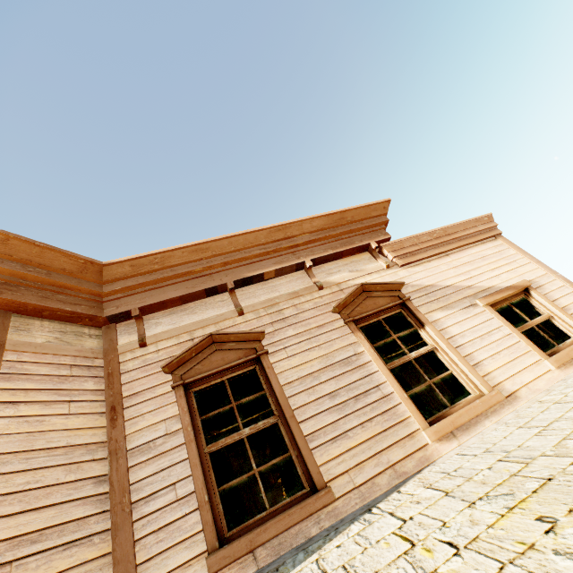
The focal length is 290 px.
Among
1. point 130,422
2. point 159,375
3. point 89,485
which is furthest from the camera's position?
point 159,375

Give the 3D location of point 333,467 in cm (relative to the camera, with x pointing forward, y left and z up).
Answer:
(309, -51, -196)

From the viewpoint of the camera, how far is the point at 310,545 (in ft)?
8.31

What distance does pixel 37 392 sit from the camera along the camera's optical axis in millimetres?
2994

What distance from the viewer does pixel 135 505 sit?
279 cm

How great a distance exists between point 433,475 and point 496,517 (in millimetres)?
1108

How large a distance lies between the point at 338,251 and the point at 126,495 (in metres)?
4.40

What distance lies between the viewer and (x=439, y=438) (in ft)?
10.8

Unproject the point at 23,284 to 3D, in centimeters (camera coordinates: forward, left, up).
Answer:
(346, 317, 3)

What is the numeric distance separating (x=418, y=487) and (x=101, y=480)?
3.10 metres

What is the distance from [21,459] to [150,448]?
1.08 meters

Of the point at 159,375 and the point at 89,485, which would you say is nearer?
the point at 89,485

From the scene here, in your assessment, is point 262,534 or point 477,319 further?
point 477,319

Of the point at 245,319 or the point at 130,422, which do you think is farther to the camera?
the point at 245,319

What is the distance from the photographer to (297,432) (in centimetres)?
328

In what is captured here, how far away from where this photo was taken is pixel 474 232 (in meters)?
6.05

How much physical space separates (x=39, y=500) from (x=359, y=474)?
2.97 metres

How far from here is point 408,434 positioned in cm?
336

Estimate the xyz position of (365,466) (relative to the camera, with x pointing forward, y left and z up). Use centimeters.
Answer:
(312, -86, -195)

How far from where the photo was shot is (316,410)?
349 cm

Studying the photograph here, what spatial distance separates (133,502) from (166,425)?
0.72m

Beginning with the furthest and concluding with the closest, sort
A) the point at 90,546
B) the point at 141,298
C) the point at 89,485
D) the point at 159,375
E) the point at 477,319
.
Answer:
1. the point at 477,319
2. the point at 141,298
3. the point at 159,375
4. the point at 89,485
5. the point at 90,546

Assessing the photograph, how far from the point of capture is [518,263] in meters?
5.59
